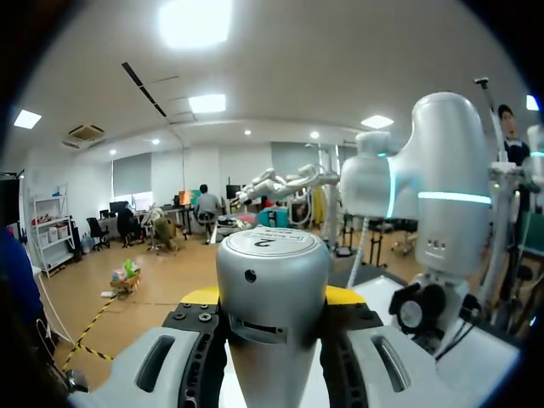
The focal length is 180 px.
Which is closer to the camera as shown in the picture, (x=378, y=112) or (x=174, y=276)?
(x=174, y=276)

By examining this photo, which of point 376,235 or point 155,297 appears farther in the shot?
point 376,235

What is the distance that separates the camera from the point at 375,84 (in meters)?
1.91

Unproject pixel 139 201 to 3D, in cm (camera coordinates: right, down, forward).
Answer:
(-385.9, -24.4, 402.3)

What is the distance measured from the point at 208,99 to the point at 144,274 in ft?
9.50

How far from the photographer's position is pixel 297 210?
468.3 centimetres

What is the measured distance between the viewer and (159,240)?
3053mm

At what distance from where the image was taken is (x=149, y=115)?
228.2 centimetres

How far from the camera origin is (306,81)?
2083 mm

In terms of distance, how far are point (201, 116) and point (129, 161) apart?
3.00m

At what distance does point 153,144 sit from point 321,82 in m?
4.04

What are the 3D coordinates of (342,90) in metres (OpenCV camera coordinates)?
(1.066, -1.924, 2.276)

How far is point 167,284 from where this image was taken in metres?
1.89

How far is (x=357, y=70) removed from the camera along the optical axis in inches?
65.66

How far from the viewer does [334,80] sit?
2.00m

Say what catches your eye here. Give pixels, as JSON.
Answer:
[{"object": "inspection probe", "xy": [272, 281]}]

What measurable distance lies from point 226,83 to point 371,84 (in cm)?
212.4

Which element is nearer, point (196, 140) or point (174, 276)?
point (174, 276)
